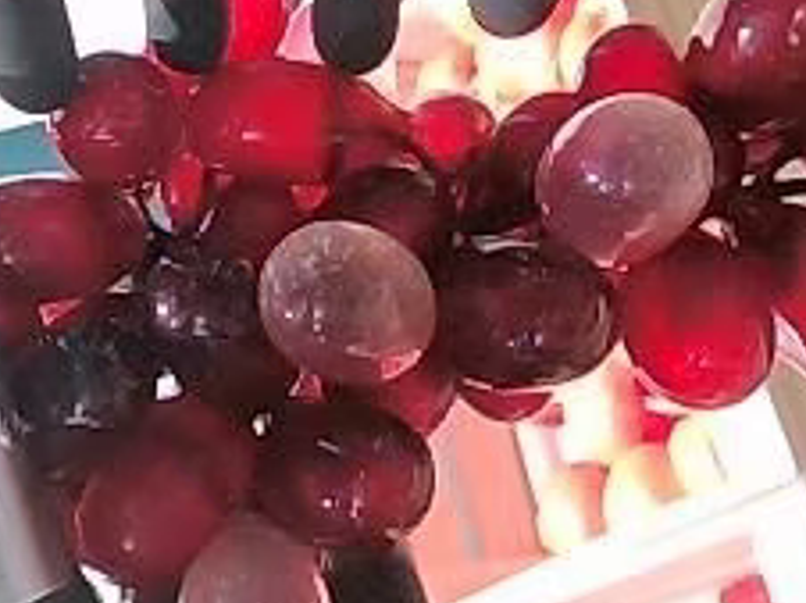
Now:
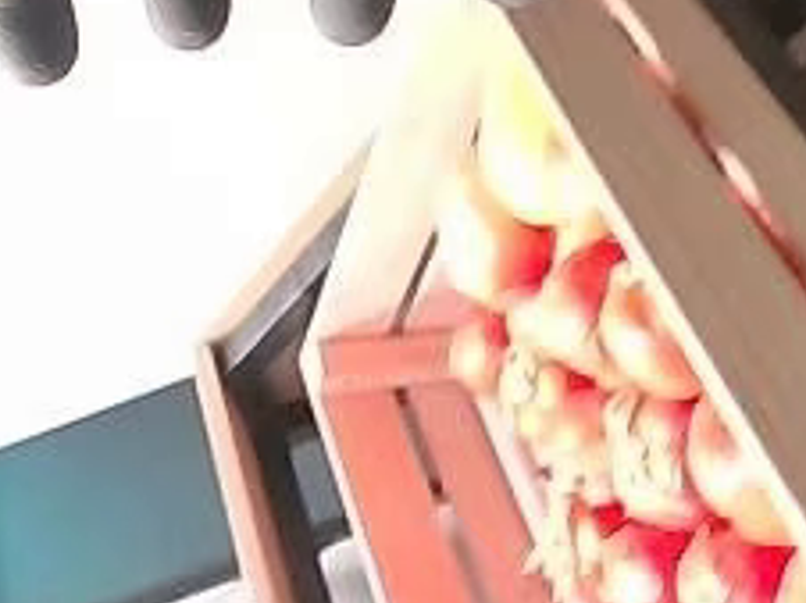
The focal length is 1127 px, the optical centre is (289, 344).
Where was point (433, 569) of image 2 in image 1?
hidden
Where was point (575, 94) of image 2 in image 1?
out of view
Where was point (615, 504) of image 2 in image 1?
hidden
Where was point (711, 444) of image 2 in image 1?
hidden
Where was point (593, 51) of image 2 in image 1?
out of view
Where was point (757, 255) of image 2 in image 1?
hidden
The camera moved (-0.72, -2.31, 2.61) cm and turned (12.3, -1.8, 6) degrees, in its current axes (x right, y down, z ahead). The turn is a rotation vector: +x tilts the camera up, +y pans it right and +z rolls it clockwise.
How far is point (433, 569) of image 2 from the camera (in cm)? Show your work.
Match in image 1: hidden, so can't triangulate
Depth ≈ 77.3 cm
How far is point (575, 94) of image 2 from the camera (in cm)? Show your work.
Match in image 1: out of view, so can't triangulate
Depth ≈ 51.6 cm
